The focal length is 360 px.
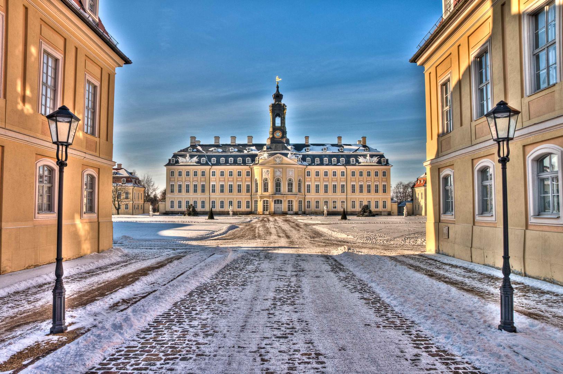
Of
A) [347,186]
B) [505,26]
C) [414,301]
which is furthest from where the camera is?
[347,186]

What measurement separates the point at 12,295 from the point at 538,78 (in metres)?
12.2

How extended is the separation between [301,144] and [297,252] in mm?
59039

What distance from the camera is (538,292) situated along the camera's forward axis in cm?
702

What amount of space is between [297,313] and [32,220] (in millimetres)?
7783

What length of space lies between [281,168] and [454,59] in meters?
50.3

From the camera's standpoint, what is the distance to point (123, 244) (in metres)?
16.0

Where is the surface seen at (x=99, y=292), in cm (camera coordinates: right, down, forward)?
(-352, 203, 695)

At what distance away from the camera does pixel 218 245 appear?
51.3 feet

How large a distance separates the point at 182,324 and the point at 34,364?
70.7 inches

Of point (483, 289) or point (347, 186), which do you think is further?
point (347, 186)

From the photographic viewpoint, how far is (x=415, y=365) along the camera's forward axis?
3779mm

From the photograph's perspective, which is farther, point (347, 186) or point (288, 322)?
point (347, 186)

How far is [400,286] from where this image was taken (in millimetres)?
7434

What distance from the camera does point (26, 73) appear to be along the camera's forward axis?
911 centimetres

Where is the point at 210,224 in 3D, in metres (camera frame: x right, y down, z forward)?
(-5.92, 3.18, 30.19)

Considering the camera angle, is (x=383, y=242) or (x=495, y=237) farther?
(x=383, y=242)

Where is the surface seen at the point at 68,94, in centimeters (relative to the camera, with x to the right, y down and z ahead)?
(-653, -282, 1102)

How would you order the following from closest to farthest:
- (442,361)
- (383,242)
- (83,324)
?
(442,361)
(83,324)
(383,242)

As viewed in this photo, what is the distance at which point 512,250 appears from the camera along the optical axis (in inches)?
356

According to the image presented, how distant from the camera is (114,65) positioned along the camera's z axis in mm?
14305

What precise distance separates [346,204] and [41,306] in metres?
62.3

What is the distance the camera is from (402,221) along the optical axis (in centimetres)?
4047
